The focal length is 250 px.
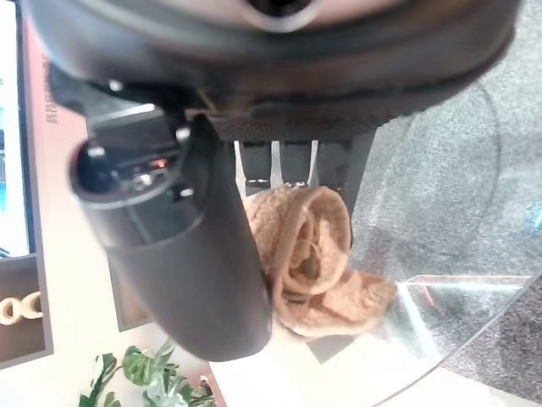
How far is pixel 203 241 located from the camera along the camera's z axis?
0.069 metres

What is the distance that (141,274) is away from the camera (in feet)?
0.223

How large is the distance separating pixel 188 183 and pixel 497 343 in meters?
0.717

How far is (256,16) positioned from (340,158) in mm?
71

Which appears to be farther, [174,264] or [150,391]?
[150,391]

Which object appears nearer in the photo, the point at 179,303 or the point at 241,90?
the point at 241,90

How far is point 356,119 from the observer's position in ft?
0.218

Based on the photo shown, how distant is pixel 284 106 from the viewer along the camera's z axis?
0.200 ft

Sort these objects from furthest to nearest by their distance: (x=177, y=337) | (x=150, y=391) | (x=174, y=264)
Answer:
(x=150, y=391) → (x=177, y=337) → (x=174, y=264)

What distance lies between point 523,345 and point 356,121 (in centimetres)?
68.2

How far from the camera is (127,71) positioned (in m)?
0.050

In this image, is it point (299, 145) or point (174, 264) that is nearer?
point (174, 264)

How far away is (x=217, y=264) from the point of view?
7.6cm

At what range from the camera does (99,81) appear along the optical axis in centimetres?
5.3

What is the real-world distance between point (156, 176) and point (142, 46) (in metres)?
0.025

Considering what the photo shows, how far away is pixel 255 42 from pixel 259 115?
0.021m

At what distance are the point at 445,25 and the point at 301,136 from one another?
43 millimetres

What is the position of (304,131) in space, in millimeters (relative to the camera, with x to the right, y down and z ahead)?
(10, -24, 77)

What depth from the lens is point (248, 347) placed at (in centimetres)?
10.2

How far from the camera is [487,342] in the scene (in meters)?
0.531

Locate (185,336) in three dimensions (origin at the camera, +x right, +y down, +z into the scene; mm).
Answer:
(-29, 43, 88)

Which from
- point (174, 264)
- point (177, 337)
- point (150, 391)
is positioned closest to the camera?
point (174, 264)

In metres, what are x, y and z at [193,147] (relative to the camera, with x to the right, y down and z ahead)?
(-0.019, -0.015, 0.063)
